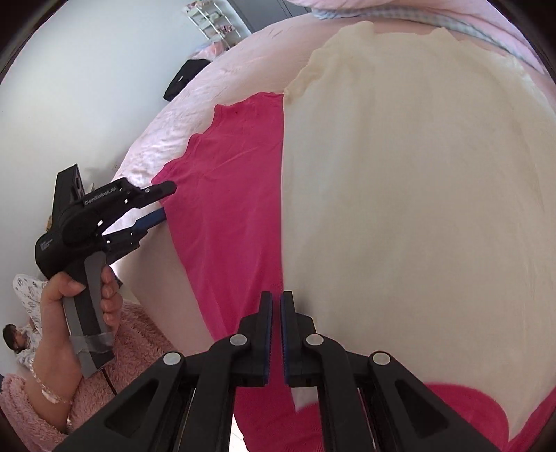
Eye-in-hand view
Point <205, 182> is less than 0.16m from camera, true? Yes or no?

no

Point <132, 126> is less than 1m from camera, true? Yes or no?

no

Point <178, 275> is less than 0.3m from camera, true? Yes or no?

yes

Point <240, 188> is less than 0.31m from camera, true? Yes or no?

yes

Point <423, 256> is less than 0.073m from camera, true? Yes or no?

no

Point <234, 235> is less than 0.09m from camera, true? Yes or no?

no

